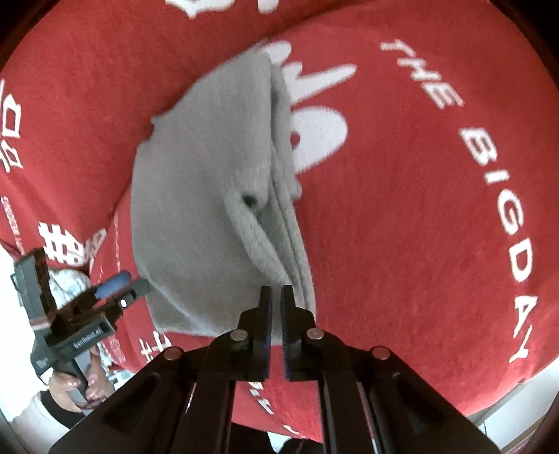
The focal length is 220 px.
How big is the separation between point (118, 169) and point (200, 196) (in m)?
0.259

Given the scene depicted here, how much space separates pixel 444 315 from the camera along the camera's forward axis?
11.5 cm

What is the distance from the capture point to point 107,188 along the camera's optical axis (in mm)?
321

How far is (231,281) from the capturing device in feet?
0.492

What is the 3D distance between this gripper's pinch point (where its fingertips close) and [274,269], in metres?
0.017

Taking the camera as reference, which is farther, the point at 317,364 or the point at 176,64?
the point at 176,64

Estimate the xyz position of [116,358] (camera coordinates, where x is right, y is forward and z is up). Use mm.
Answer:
(-556, 510, -429)

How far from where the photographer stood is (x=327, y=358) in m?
0.061

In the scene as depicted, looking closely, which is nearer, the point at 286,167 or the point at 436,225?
the point at 436,225

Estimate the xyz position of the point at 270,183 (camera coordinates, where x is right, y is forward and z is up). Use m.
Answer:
(-0.002, 0.139, 0.036)

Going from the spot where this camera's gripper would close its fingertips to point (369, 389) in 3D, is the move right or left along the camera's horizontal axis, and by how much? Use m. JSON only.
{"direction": "right", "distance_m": 0.031}

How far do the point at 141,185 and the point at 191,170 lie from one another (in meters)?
0.094

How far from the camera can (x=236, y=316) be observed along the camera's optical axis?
0.144 metres

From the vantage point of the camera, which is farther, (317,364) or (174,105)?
(174,105)

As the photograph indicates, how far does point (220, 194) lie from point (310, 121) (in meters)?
0.095

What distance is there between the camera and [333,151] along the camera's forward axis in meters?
0.152

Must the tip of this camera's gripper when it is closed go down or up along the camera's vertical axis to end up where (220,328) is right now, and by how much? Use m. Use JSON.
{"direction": "down", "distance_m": 0.032}

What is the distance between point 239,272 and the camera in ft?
0.482

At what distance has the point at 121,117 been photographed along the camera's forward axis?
204mm

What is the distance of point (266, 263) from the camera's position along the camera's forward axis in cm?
13.2

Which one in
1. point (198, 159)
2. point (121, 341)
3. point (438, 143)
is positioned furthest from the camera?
point (121, 341)

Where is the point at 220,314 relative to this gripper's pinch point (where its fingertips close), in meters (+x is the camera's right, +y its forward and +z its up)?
(-0.041, 0.021, -0.021)

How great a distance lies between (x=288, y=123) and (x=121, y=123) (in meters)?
0.244

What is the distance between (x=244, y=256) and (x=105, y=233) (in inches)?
23.73

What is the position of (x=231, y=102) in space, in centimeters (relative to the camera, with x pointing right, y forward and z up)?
(-3.7, 15.7, 11.7)

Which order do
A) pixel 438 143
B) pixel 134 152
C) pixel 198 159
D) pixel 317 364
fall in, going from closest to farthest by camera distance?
pixel 317 364 < pixel 438 143 < pixel 198 159 < pixel 134 152

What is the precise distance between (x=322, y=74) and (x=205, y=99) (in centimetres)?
11.7
